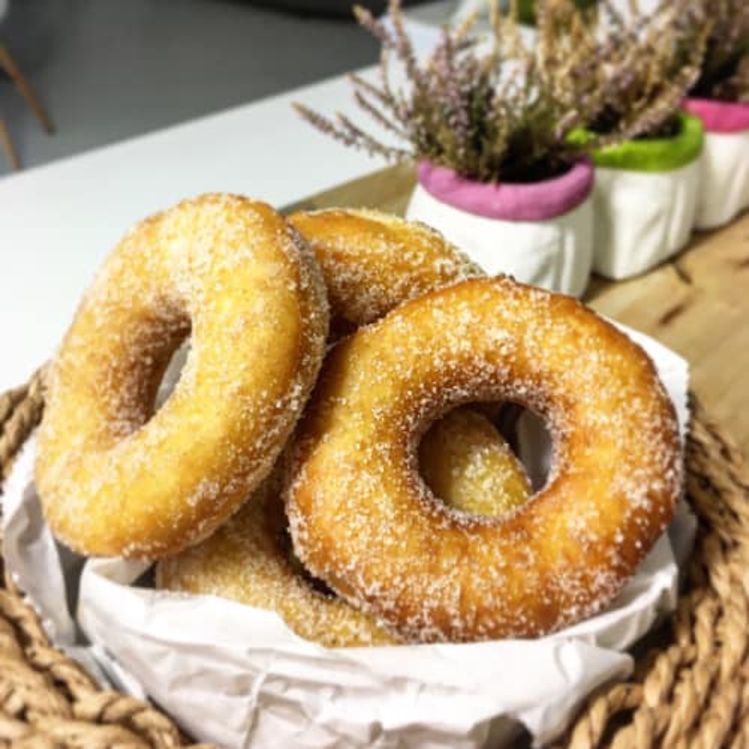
> Assess if the pot with green rim at 644,198 is at a larger distance from the camera than the surface at 222,268. True or false?
True.
> Assess if the pot with pink rim at 514,223 is at a larger distance from the camera than the surface at 728,268. True or false?
False.
> Assess if the surface at 692,297 is at a larger distance from the camera than the surface at 593,513. True or false?
True.
> Compute the norm of the vector from the pot with pink rim at 514,223 to the pot with green rim at 644,198.
11.6 centimetres.
> How far apart, point to point, are the surface at 728,268 and the surface at 593,513?
36.4 centimetres.
